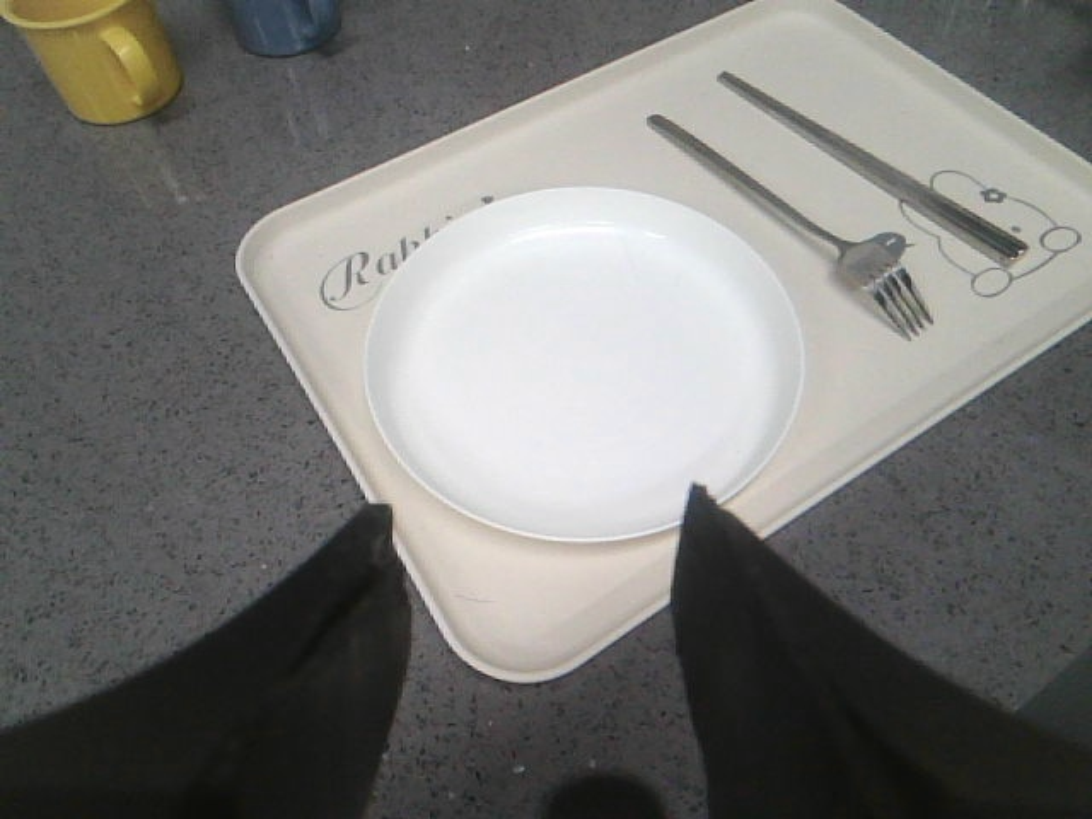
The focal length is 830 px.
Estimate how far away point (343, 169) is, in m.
0.453
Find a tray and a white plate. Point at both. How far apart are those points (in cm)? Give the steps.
Tray: at (524, 606), depth: about 30.7 cm
White plate: at (586, 350), depth: about 37.0 cm
Gap across the image: about 9.9 cm
Depth gap = 37.0 - 30.7 = 6.3 cm
Total distance = sqrt(gap across the image^2 + depth gap^2) = sqrt(9.9^2 + 6.3^2) = 11.7 cm
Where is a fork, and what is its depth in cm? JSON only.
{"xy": [871, 265], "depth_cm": 37.9}
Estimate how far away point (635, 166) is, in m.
0.440
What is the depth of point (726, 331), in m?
0.371
